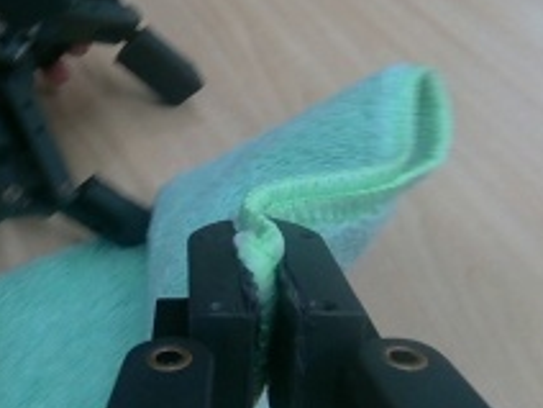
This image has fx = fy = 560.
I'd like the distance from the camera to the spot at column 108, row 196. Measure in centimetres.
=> It's 21.4 cm away.
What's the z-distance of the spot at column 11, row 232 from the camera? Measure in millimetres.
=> Depth: 236 mm.
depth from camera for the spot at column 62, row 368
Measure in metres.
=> About 0.198 m.
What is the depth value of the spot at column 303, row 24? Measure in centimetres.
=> The spot at column 303, row 24 sits about 33.9 cm away.
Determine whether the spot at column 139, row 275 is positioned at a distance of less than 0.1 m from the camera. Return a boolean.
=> False
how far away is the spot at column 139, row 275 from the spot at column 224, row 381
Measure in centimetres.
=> approx 15.4 cm
